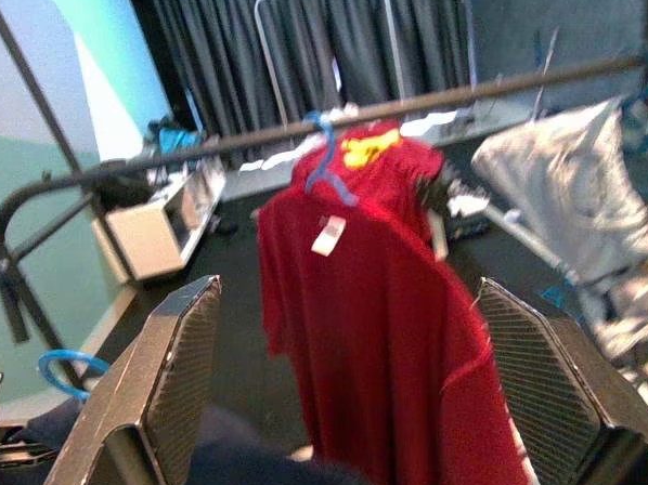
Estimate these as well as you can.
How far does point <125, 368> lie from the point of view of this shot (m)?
Estimated at 0.081 metres.
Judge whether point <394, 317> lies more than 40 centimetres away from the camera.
yep
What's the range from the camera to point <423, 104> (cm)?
Looks like 59.3 centimetres.
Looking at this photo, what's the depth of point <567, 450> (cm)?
Around 7.8 centimetres.
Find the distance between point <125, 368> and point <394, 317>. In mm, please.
Around 445 millimetres.
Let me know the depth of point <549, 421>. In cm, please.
8.2 centimetres.
